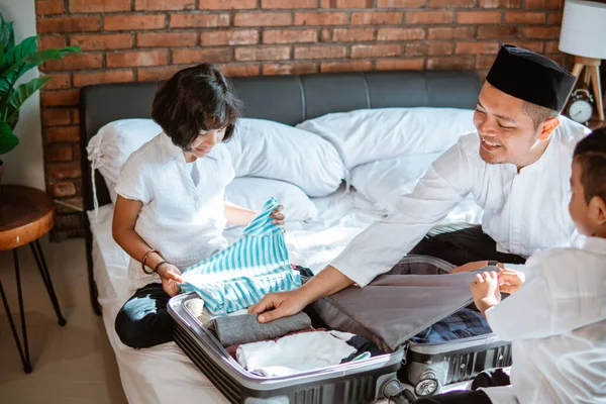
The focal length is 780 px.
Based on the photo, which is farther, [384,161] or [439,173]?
[384,161]

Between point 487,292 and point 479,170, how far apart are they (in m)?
0.52

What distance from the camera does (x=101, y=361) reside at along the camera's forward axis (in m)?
2.52

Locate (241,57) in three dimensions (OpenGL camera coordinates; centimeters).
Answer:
(-25, 59, -316)

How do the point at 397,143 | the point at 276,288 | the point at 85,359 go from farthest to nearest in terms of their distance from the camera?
the point at 397,143 > the point at 85,359 > the point at 276,288

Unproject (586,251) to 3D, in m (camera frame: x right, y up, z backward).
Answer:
(0.50, -0.09, -1.37)

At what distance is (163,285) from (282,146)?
935 mm

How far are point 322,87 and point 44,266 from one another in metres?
1.29

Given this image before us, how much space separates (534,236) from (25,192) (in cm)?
172

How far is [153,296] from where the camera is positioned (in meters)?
2.03

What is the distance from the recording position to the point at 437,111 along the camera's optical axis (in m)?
3.16

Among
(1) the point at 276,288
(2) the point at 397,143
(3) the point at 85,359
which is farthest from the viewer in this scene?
(2) the point at 397,143

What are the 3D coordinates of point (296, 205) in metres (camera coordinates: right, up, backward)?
(-0.02, -0.01, -2.65)

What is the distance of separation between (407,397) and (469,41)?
7.75ft

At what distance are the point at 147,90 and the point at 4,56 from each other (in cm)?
53

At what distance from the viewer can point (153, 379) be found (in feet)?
5.87

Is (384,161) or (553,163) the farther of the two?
(384,161)

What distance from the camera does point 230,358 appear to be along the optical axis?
159cm

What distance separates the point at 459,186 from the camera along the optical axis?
6.53 ft

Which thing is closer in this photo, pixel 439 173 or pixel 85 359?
pixel 439 173

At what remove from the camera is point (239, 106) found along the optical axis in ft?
6.80

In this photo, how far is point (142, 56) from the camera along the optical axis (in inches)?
118

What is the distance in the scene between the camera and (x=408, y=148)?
3014mm
